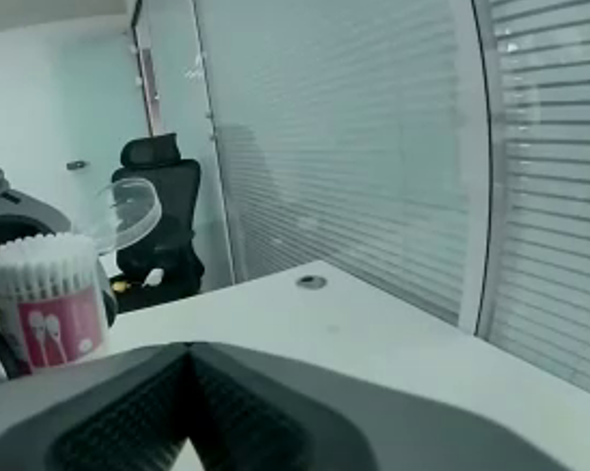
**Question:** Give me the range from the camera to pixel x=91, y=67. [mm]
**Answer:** 2414 millimetres.

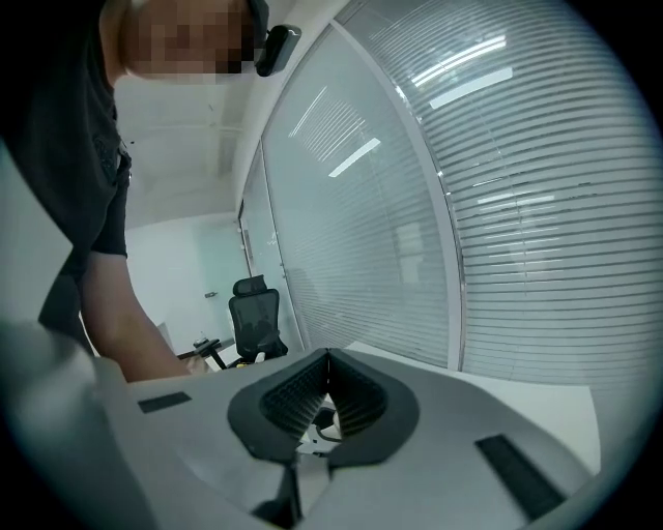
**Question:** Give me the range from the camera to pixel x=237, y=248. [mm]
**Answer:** 2704 millimetres.

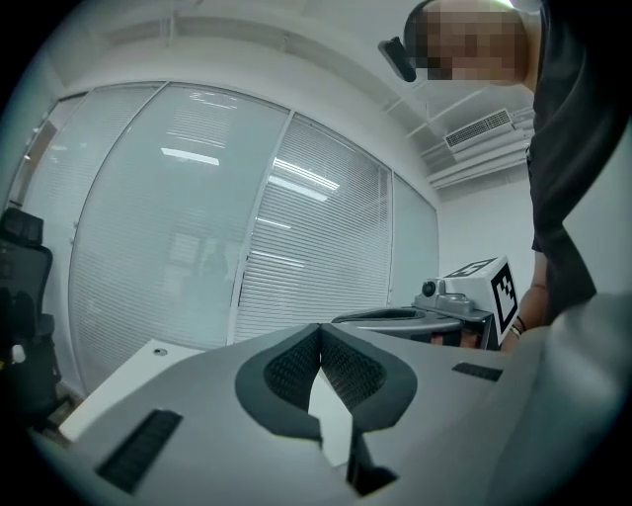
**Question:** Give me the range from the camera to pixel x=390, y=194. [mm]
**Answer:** 1241 millimetres.

